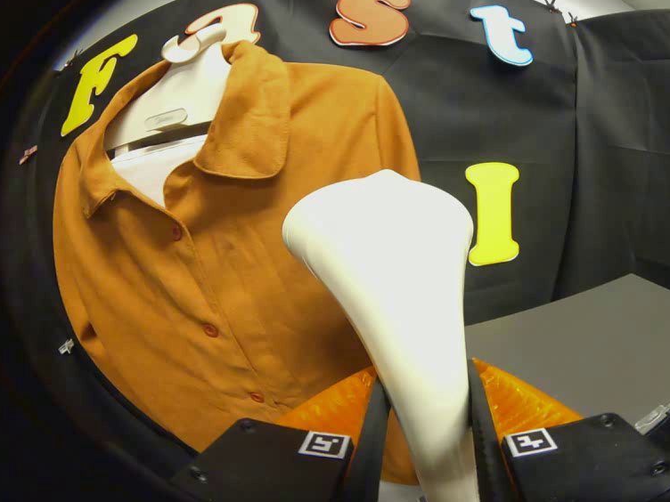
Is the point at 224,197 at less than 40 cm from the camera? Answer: yep
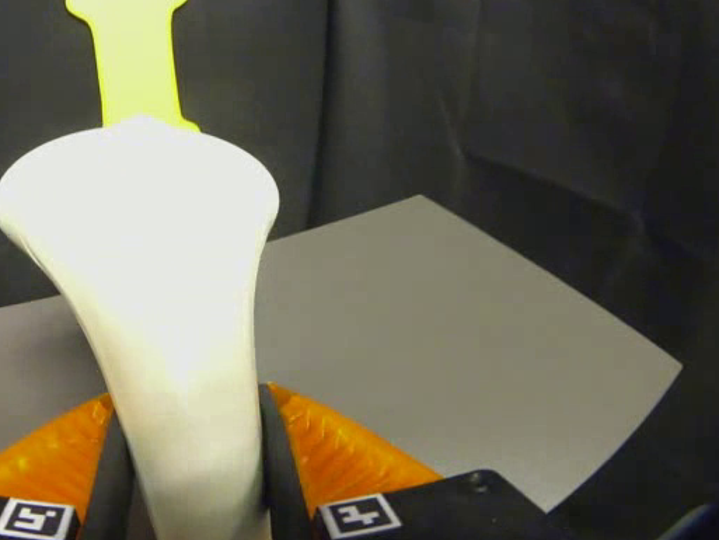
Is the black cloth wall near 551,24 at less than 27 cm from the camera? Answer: nope
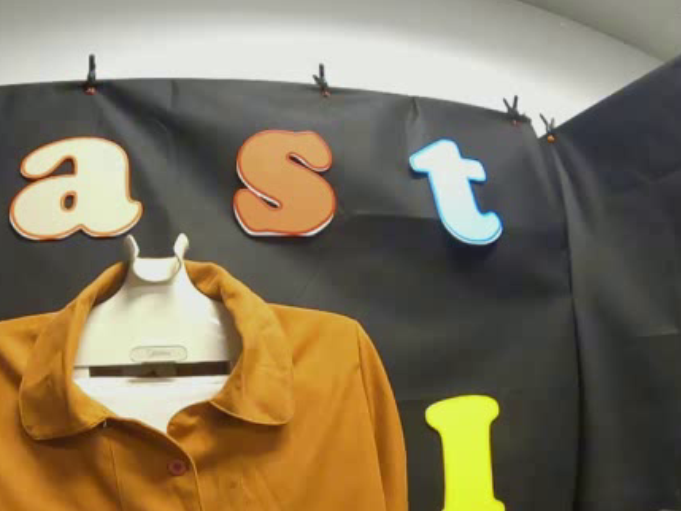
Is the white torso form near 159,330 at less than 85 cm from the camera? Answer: yep
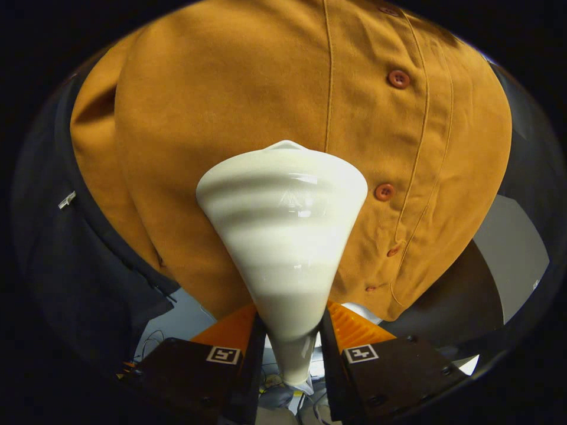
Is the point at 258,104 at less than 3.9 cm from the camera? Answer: nope
